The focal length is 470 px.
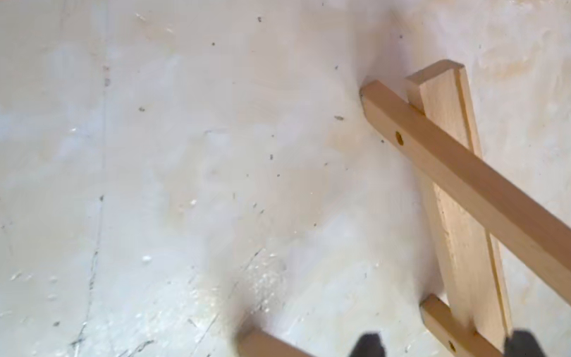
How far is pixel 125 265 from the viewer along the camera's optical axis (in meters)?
0.23

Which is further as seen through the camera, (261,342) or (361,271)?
(361,271)

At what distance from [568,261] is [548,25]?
0.818 ft

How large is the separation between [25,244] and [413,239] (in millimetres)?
198

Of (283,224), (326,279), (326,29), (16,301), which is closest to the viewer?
(16,301)

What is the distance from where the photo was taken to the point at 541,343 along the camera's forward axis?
1.437 feet

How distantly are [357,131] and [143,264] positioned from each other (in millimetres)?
114

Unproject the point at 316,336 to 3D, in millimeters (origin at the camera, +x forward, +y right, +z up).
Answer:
(296, 22, -82)

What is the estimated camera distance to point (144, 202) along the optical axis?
9.03 inches

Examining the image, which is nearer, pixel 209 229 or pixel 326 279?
pixel 209 229

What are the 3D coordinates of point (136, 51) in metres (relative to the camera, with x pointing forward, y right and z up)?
(0.209, -0.055, 0.048)

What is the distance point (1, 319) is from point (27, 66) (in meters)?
0.09

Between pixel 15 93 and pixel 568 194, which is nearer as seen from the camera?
pixel 15 93

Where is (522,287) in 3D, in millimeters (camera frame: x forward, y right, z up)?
(397, 204, -93)

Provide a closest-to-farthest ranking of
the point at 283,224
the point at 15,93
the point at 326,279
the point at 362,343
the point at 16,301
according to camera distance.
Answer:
the point at 362,343 → the point at 15,93 → the point at 16,301 → the point at 283,224 → the point at 326,279

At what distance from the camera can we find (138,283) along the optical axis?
0.24 metres

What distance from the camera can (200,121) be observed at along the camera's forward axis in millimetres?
229

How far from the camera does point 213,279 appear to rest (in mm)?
255

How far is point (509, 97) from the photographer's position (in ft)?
1.07

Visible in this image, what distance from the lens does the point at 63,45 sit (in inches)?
7.85

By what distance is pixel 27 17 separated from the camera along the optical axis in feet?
0.63

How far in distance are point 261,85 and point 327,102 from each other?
38 millimetres

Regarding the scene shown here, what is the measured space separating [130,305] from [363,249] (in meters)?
0.12
